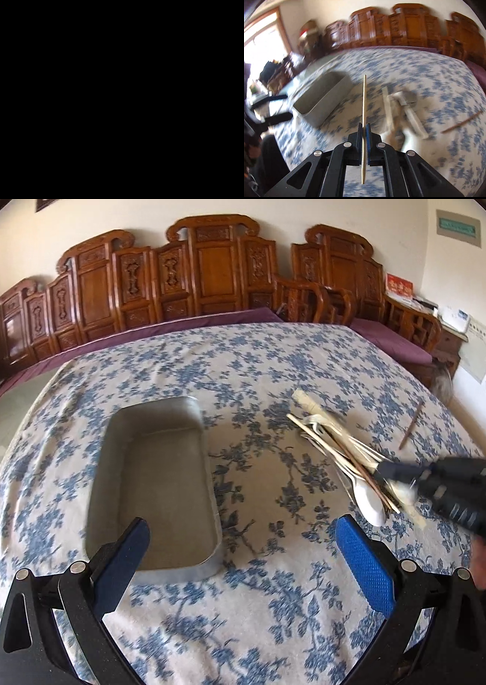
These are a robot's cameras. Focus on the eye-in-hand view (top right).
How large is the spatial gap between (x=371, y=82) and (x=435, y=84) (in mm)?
215

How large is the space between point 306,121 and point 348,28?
165.5cm

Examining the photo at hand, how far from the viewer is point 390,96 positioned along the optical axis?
231 millimetres

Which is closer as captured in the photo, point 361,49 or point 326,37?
point 361,49

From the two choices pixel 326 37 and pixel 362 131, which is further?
pixel 326 37

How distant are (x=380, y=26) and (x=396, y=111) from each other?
132.6 cm

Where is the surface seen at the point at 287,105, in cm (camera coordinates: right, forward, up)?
(-40.3, 36.9, -3.1)

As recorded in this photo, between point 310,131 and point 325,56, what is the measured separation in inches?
69.23

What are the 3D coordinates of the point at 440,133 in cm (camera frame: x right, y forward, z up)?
(15.2, 13.6, -6.8)

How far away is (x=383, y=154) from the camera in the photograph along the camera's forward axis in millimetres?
70

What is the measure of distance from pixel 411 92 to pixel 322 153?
244mm

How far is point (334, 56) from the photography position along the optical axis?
790 mm

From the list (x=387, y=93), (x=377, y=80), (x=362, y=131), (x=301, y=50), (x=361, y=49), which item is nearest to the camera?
(x=362, y=131)

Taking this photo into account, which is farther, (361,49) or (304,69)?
(304,69)

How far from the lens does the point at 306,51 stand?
5.167 ft

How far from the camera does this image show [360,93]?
28.7 centimetres

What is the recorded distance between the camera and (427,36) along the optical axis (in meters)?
0.78

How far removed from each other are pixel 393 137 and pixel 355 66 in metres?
0.39

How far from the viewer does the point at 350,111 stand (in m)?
0.24

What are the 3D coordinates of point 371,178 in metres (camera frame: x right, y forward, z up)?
(0.010, 0.115, -0.130)

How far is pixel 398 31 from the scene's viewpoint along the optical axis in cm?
94.4

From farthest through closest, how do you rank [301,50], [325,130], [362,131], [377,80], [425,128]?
[301,50]
[377,80]
[325,130]
[425,128]
[362,131]

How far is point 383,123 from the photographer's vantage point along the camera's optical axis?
0.19 meters
